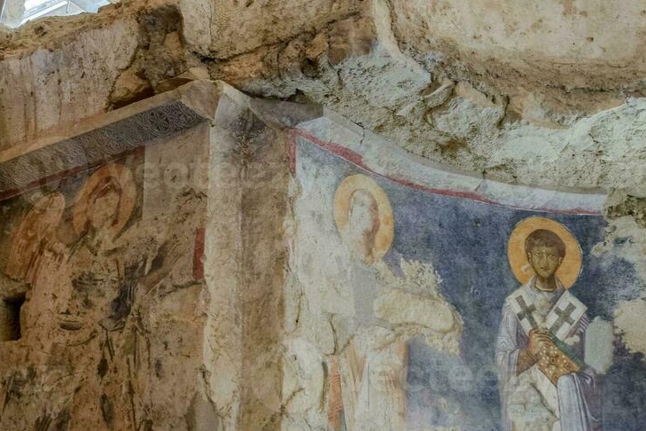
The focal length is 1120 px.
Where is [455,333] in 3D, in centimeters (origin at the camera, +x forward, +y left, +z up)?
(459, -54, -48)

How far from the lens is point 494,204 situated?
480 cm

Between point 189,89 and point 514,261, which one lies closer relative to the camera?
point 189,89

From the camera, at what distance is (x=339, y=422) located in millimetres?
4037

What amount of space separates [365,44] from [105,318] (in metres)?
1.40

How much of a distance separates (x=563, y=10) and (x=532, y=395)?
1.61m

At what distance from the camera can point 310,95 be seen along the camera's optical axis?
13.6 feet

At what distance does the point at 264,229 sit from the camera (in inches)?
161

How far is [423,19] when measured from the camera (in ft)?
13.2

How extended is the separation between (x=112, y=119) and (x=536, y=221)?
1871 millimetres

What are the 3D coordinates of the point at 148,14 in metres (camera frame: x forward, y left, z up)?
(4.26, 0.66, 0.76)

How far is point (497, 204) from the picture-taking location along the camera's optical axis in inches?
189

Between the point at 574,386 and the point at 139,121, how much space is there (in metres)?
2.15

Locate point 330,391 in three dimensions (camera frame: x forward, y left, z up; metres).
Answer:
(4.05, -0.03, -0.63)

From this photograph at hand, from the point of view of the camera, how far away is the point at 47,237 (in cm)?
455

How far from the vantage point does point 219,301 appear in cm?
398

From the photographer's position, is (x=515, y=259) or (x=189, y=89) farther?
(x=515, y=259)

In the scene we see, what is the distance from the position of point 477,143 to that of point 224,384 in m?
1.39

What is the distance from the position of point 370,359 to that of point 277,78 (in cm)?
111

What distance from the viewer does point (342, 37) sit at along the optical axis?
3.90 metres
